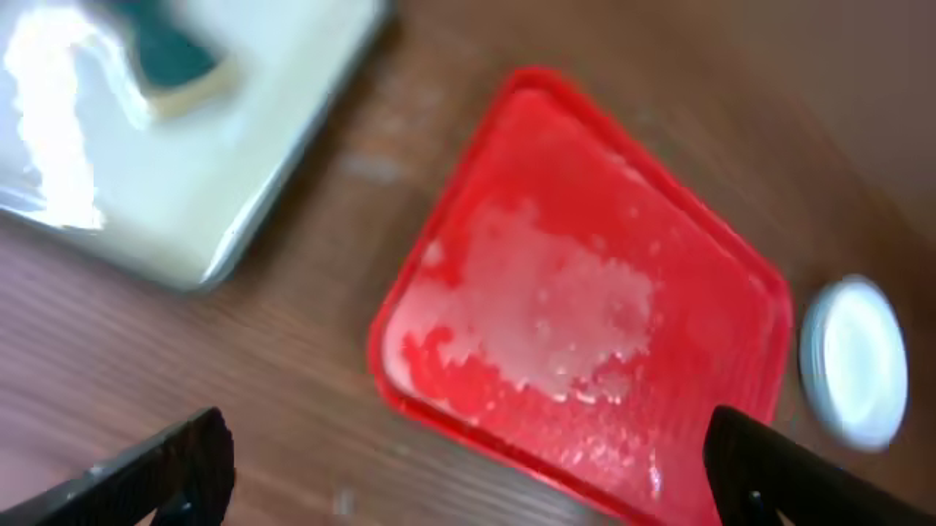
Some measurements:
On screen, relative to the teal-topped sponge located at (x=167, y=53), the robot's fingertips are lower.
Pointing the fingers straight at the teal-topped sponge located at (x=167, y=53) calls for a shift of 0.18 m to the left and 0.06 m up.
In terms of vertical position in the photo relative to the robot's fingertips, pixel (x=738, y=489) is further down.
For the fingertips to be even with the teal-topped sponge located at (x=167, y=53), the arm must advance 0.23 m.
